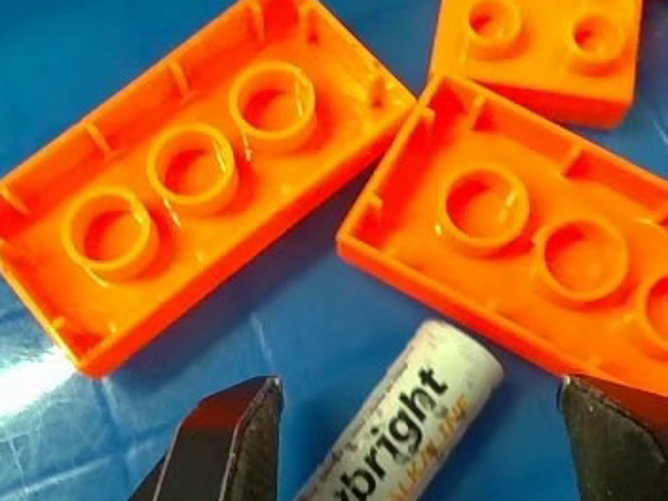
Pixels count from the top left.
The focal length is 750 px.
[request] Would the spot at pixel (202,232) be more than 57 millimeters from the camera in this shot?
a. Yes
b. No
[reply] a
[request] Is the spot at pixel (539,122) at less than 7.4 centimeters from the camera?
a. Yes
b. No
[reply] b
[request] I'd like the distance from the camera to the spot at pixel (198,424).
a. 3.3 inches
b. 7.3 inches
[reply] a
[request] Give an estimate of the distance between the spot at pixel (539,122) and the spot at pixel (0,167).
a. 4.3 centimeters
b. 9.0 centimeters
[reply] b
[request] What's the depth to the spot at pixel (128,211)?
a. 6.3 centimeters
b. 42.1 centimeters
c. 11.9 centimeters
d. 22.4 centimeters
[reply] c
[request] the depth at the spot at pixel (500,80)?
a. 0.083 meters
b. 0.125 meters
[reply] b
